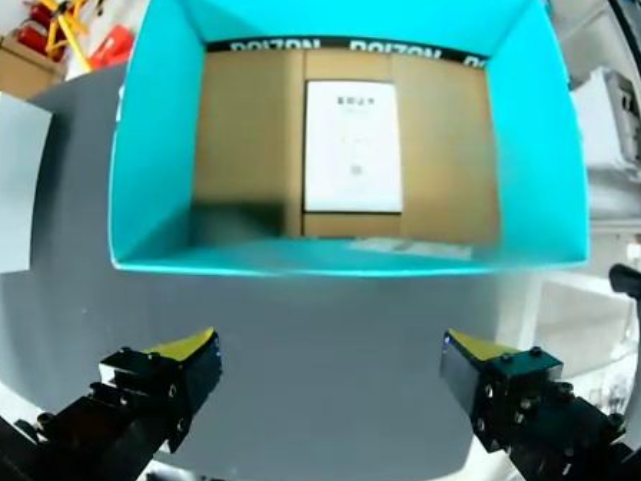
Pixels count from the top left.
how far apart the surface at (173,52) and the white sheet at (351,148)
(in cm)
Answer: approximately 24 centimetres
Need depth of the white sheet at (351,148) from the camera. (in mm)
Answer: approximately 342 millimetres
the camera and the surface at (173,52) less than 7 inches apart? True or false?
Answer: false
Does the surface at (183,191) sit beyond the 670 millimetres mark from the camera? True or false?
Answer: false
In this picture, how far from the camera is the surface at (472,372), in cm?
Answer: approximately 9 centimetres
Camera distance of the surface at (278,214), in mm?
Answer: approximately 348 millimetres
